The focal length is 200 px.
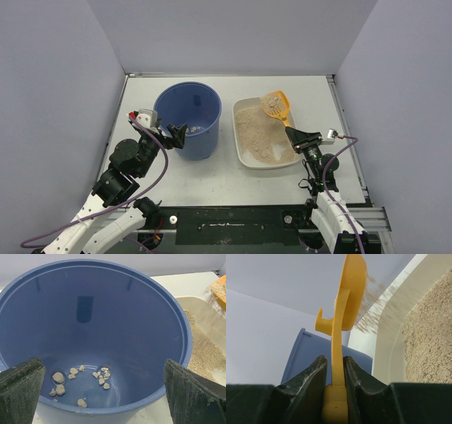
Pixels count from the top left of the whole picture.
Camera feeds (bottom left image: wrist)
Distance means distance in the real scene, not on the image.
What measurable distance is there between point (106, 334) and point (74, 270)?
0.156 metres

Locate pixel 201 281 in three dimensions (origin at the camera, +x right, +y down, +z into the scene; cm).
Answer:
(36.6, -23.9, 84.4)

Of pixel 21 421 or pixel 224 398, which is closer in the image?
pixel 224 398

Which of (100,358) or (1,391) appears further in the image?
(100,358)

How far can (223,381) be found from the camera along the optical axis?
55.0 centimetres

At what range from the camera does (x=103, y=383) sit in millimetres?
477

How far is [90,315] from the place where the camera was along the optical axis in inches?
15.92

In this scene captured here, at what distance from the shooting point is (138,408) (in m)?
0.190

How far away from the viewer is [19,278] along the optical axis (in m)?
0.269

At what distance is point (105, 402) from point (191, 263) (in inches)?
27.90

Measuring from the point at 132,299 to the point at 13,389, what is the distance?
27.7cm

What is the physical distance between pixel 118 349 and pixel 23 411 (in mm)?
331

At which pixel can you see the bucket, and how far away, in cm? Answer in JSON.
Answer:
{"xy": [88, 308], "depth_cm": 39.0}

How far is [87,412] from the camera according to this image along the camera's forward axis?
17.6 centimetres

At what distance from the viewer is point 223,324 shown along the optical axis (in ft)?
1.955

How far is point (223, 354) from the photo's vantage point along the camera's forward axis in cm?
60.3

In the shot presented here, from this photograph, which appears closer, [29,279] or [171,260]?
[29,279]

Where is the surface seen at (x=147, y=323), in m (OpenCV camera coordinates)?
(0.058, -0.026, 0.343)
